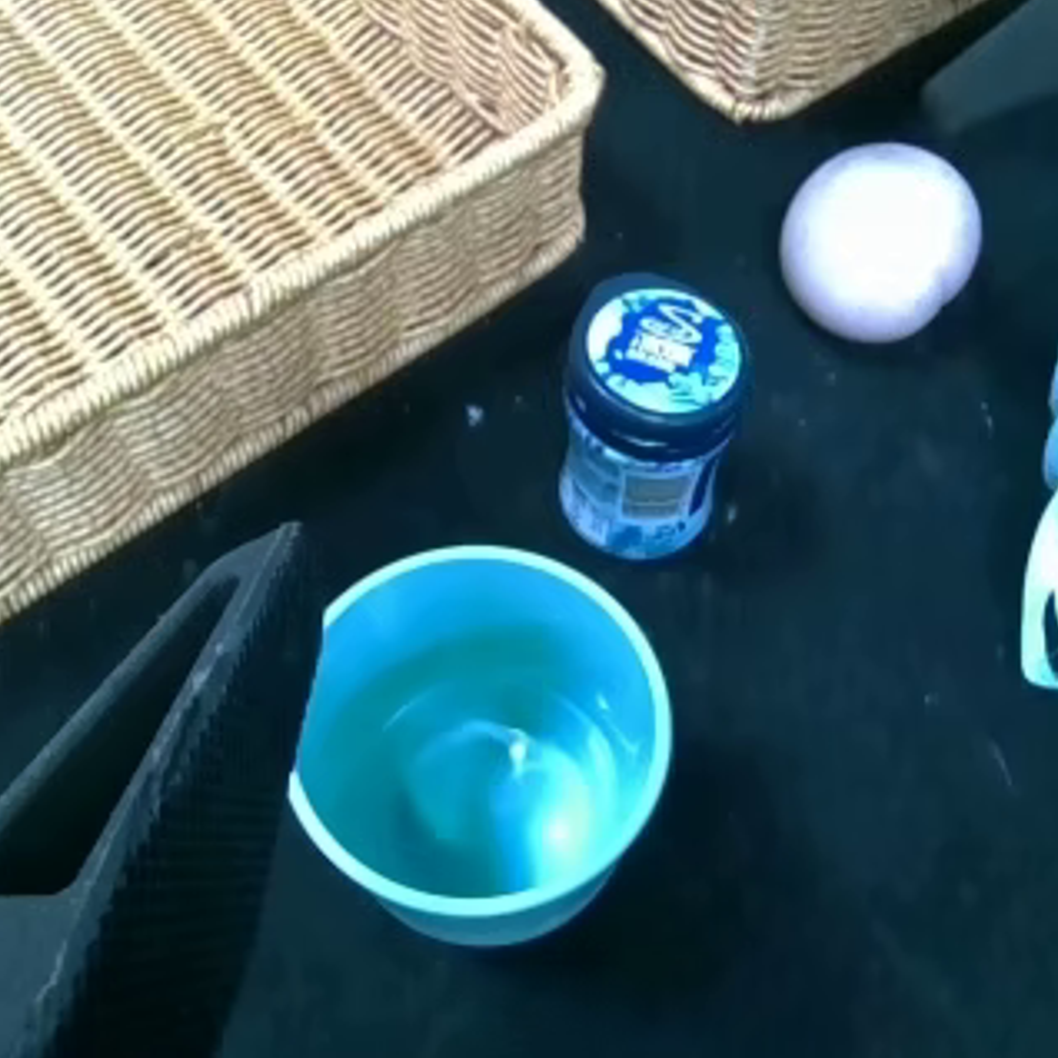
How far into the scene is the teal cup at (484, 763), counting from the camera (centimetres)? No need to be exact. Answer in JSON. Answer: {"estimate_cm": 30}
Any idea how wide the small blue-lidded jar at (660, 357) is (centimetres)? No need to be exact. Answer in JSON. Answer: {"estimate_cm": 5}
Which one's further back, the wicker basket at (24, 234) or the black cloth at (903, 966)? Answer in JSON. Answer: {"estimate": "wicker basket"}
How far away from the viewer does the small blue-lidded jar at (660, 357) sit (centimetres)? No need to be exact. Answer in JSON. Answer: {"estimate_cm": 28}
